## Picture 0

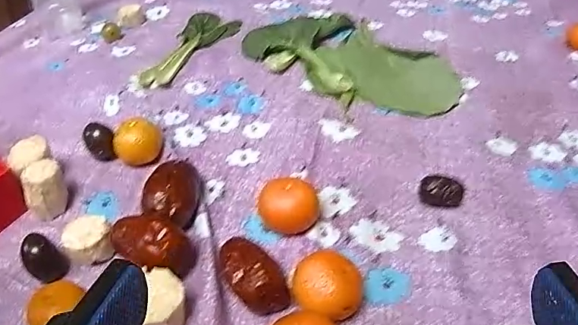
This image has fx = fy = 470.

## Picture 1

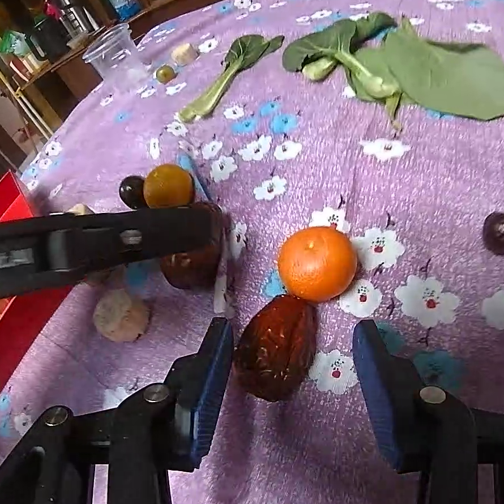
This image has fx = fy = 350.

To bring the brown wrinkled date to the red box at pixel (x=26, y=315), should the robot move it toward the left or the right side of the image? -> left
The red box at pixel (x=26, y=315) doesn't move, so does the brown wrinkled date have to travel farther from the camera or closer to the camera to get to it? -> farther
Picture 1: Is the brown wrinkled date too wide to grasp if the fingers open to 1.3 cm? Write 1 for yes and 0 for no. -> 1
